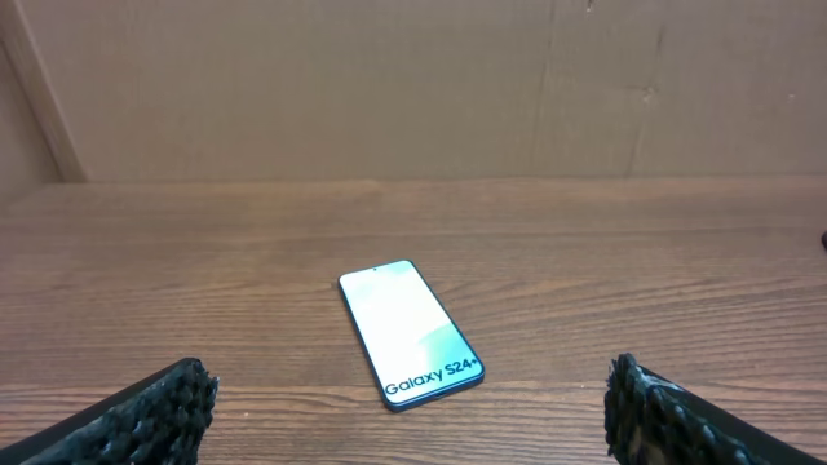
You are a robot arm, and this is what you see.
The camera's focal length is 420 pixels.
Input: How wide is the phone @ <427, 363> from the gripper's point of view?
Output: 73 mm, roughly.
